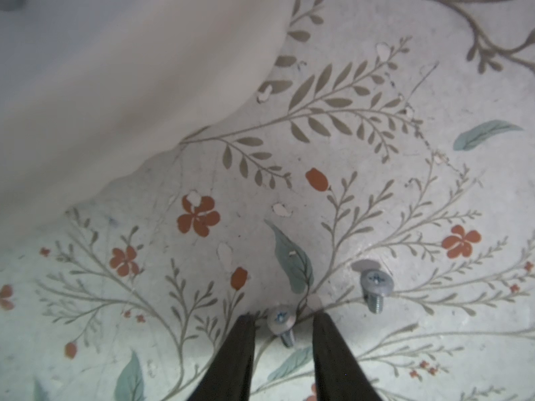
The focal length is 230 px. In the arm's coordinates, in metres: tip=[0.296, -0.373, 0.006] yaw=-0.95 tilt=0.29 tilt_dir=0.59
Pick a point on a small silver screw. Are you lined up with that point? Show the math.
Small silver screw: pixel (378, 284)
Spot straight below the gripper: (289, 326)
Gap right in the picture ~ 0.036 m
Gap up in the picture ~ 0.019 m
Picture right, in the arm's axes = (cos(yaw), sin(yaw)) = (cos(-0.95), sin(-0.95)) = (0.582, -0.813)
Picture up, in the arm's axes = (-sin(yaw), cos(yaw)) = (0.813, 0.582)
Move = gap right * picture right + gap up * picture up = 0.036 * (0.582, -0.813) + 0.019 * (0.813, 0.582) = (0.036, -0.018) m
Goal = tip + move = (0.296, -0.373) + (0.036, -0.018) = (0.332, -0.391) m
Length of the move = sqrt(0.036**2 + (-0.018)**2) = 0.040 m
Lined up (within 0.02 m)? 0.040 >= 0.02, so no
